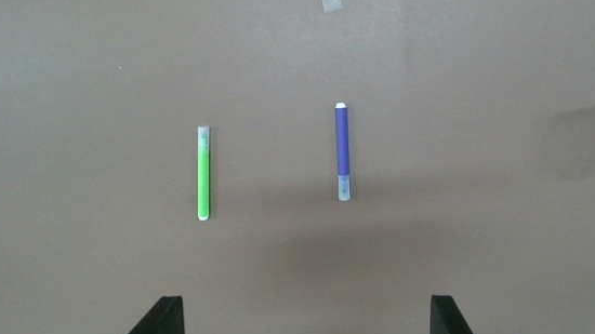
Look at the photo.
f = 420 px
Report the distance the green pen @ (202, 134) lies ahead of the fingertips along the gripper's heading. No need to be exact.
The green pen @ (202, 134): 16 inches.
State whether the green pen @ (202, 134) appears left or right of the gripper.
The green pen @ (202, 134)? left.
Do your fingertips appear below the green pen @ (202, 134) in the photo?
Yes.
